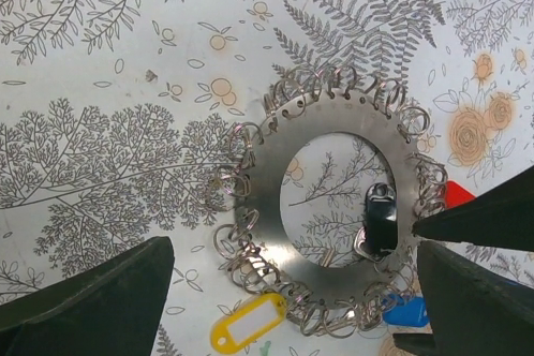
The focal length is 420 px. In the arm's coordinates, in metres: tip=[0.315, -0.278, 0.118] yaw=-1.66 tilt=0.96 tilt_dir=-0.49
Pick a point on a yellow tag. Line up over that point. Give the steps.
Yellow tag: pixel (264, 312)
Going straight down, the gripper lands at: (210, 227)
Error right in the picture: about 0.032 m
Error up in the picture: about -0.051 m
Picture right, in the arm's axes = (cos(yaw), sin(yaw)) = (cos(-1.66), sin(-1.66)) = (-0.089, -0.996)
Picture up, in the arm's axes = (-sin(yaw), cos(yaw)) = (0.996, -0.089)
Move = error right * picture right + error up * picture up = 0.032 * (-0.089, -0.996) + (-0.051) * (0.996, -0.089) = (-0.054, -0.027) m
Goal = tip + move = (0.315, -0.278) + (-0.054, -0.027) = (0.261, -0.305) m
Length of the move = sqrt((-0.054)^2 + (-0.027)^2) = 0.060 m
Lined up before moving (within 0.02 m)? 0.060 >= 0.02, so no
